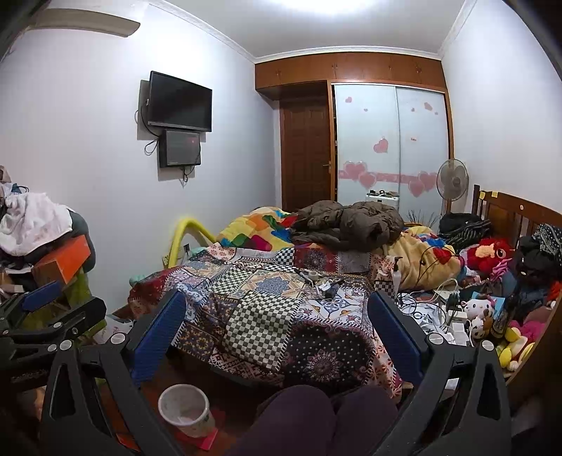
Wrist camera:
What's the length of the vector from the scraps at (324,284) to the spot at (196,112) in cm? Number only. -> 166.0
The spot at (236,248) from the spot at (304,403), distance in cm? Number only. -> 96.6
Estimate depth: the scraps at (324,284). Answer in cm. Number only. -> 74.3
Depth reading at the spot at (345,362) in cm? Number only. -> 48.7
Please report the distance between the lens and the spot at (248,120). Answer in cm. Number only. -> 247.8
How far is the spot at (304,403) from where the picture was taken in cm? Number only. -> 31.4
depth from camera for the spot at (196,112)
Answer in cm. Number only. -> 154.2
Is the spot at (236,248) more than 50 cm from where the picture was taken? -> Yes
